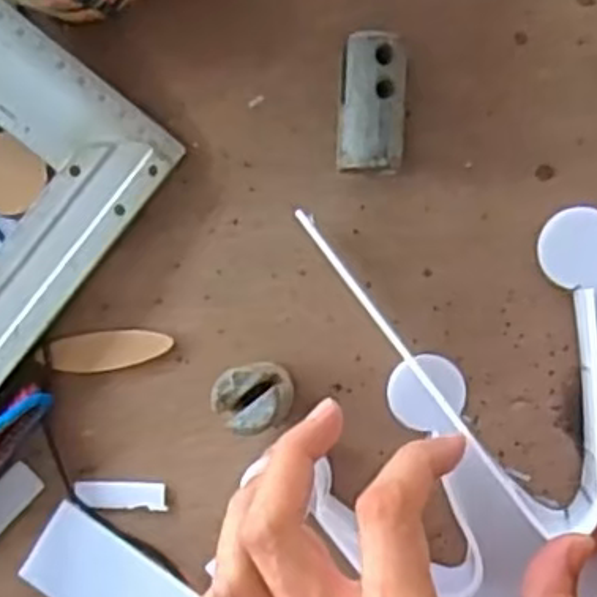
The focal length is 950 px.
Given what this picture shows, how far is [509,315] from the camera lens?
37.9 centimetres

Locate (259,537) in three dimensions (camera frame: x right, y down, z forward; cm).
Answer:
(-1.3, 7.8, 30.8)

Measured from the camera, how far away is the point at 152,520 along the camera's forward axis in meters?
0.40

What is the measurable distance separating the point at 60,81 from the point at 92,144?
0.094ft

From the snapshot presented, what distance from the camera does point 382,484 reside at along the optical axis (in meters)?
0.31

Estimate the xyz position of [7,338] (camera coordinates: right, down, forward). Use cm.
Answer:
(-11.8, 1.6, 38.3)

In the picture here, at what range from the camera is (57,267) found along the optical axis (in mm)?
381

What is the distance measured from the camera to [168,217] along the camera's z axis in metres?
0.39

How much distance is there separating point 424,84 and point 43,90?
15.2 centimetres

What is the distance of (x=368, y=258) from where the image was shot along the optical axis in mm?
385

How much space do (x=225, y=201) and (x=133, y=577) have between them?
6.33 inches

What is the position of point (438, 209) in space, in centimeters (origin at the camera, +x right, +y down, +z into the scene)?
(5.6, -3.5, 38.1)

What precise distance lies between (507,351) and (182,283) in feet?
0.44

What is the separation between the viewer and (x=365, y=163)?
360 millimetres

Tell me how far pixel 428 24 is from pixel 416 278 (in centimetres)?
10.0

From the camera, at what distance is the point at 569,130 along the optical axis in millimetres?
375

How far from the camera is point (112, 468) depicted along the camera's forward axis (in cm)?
39.7

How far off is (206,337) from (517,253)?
0.13m
